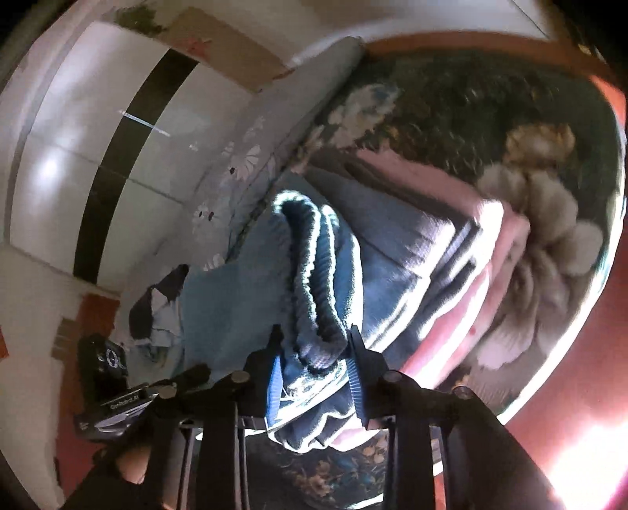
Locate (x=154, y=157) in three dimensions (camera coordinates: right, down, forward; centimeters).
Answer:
(-118.2, -83.1, 137.2)

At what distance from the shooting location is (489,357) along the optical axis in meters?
0.17

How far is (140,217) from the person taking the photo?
5.051 ft

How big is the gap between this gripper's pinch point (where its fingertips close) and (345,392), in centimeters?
8.0

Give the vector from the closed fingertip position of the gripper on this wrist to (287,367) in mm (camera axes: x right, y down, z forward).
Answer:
(-13, 11, -21)

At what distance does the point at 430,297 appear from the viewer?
155mm

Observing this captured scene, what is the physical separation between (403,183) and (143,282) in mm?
1661

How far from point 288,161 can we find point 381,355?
566 millimetres

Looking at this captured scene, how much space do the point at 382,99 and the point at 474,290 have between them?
1.381ft

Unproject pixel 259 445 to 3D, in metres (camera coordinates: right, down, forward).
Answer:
(-0.093, 0.313, 0.332)

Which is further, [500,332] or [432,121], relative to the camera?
[432,121]

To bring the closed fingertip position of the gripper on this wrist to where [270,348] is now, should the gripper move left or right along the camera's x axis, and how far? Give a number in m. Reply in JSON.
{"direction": "left", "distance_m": 0.020}

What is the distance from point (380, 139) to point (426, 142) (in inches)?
3.67

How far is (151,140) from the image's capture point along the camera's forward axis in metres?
1.29

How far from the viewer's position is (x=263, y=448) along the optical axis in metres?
0.32

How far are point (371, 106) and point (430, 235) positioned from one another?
0.41m

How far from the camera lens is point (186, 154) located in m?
1.49

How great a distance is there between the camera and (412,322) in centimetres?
15.9

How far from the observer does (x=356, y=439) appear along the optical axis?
180 millimetres

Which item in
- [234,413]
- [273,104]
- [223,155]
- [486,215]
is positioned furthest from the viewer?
[223,155]

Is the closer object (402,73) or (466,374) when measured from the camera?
(466,374)

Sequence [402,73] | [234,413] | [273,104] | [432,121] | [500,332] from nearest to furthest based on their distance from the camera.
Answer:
1. [234,413]
2. [500,332]
3. [432,121]
4. [402,73]
5. [273,104]

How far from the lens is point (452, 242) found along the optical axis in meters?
0.14

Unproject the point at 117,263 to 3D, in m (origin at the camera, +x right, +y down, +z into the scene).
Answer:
(-1.707, -0.045, 1.589)

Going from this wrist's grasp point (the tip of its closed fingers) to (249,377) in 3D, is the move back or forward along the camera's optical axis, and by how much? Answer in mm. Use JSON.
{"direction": "back", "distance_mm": 49}

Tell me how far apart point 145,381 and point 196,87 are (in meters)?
1.88

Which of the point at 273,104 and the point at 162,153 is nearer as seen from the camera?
the point at 273,104
